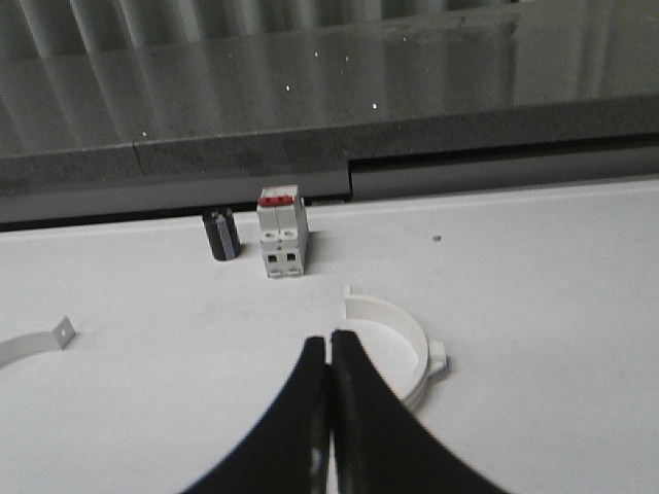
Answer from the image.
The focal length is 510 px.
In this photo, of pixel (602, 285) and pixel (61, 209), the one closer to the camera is pixel (602, 285).
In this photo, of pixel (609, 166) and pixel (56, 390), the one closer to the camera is pixel (56, 390).
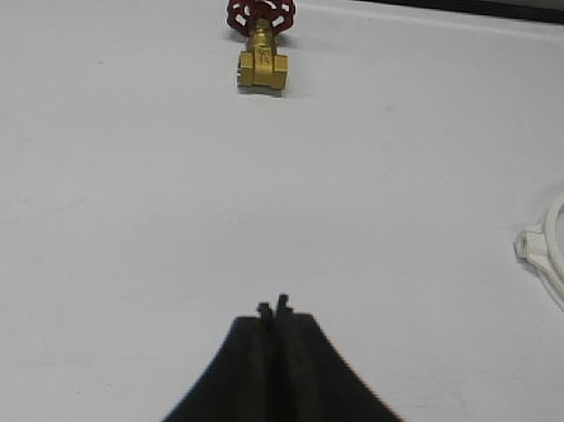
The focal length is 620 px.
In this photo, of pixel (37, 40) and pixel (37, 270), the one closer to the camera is pixel (37, 270).
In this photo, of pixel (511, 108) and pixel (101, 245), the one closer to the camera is pixel (101, 245).
